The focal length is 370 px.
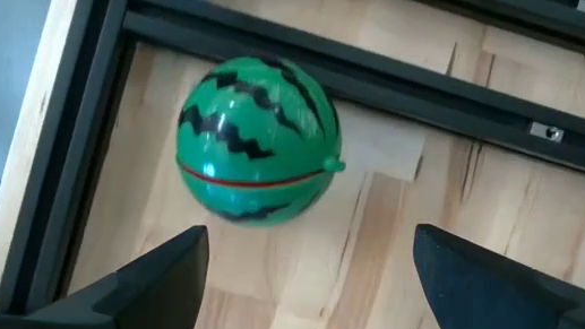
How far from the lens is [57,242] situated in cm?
15.1

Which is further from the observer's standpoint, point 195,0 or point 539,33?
point 539,33

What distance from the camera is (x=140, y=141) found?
0.170 m

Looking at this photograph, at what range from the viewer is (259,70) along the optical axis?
11.7 cm

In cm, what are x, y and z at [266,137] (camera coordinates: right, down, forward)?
(-0.8, -0.8, 11.0)

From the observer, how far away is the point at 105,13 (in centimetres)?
15.0

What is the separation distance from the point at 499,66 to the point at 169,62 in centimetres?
15.6

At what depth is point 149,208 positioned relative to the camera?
170mm

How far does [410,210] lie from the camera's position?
17.7 cm

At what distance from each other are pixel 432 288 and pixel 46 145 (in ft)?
0.504

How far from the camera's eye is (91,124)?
5.92 inches

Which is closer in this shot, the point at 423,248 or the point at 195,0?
the point at 423,248

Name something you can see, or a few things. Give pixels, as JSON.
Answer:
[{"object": "watermelon", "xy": [257, 138]}]

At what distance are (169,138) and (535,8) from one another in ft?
0.557

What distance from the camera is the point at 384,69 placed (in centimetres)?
15.8

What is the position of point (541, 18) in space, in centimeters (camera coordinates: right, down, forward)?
(10.7, -6.3, 16.2)

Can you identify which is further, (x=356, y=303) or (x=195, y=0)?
(x=356, y=303)
